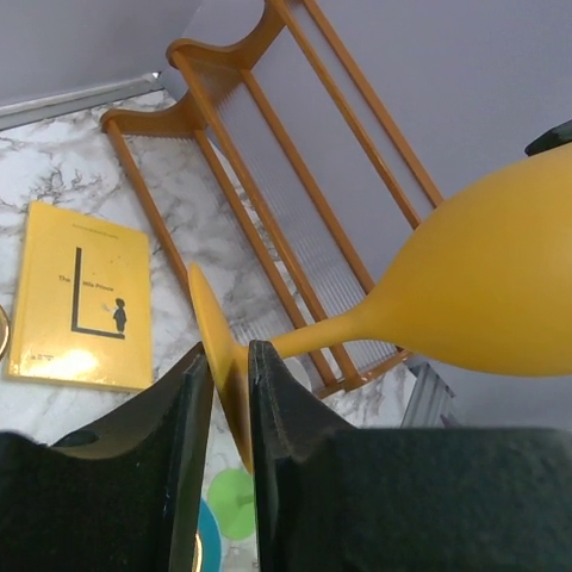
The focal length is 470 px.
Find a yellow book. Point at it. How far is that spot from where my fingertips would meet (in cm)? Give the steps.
Where the fingertips would meet: pixel (230, 350), depth ~ 14.9 cm
Yellow book: pixel (84, 303), depth ~ 51.8 cm
Ahead = object depth - fingertip depth = 51.8 - 14.9 = 36.9 cm
Right of the fingertips ~ -18.1 cm
Down from the fingertips ~ -0.6 cm
Straight-line distance = sqrt(ahead**2 + right**2 + down**2) = sqrt(36.9**2 + (-18.1)**2 + (-0.6)**2) = 41.1 cm
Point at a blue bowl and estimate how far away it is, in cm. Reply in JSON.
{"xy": [207, 524], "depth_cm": 33.2}
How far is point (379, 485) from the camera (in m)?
0.03
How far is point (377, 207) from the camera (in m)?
0.63
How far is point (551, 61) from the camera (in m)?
0.59
